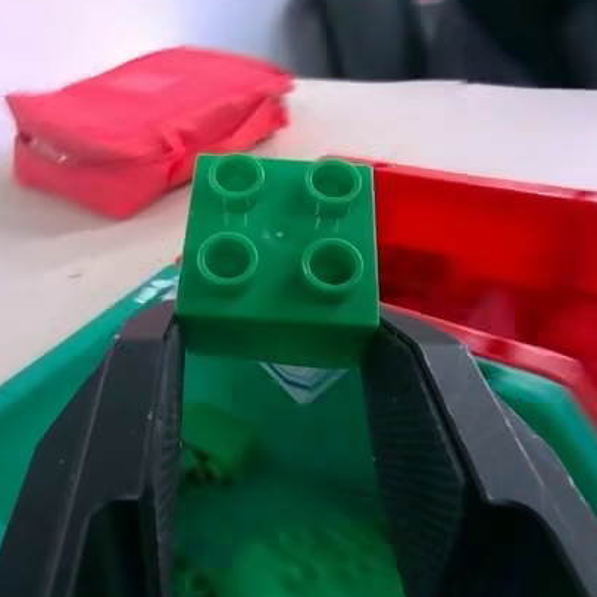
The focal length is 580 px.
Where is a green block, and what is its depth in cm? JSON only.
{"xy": [280, 286], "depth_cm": 8.7}
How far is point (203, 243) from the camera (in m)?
0.088
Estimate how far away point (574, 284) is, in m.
0.243
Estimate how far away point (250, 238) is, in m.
0.091
